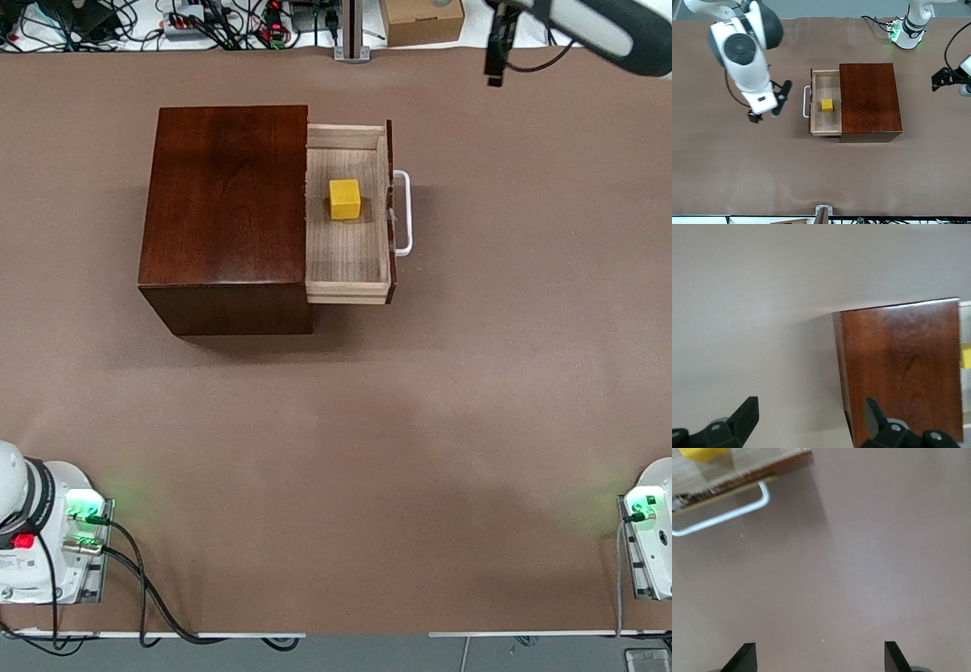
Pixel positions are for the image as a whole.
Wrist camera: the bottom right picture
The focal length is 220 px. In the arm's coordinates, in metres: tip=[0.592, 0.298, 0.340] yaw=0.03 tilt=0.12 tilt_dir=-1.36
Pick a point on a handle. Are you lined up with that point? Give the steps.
Handle: at (722, 518)
Going straight down, the gripper lands at: (825, 557)
Gap right in the picture ~ -0.153 m
Gap up in the picture ~ 0.093 m
Picture right, in the arm's axes = (cos(yaw), sin(yaw)) = (cos(0.03), sin(0.03)) = (1.000, 0.030)
Picture up, in the arm's axes = (-sin(yaw), cos(yaw)) = (-0.030, 1.000)
Move = gap right * picture right + gap up * picture up = -0.153 * (1.000, 0.030) + 0.093 * (-0.030, 1.000) = (-0.156, 0.088) m
New position = tip + move = (0.592, 0.298) + (-0.156, 0.088) = (0.436, 0.386) m
Distance to move = sqrt((-0.156)**2 + 0.088**2) = 0.179 m
Lined up (within 0.02 m)? 0.179 >= 0.02, so no
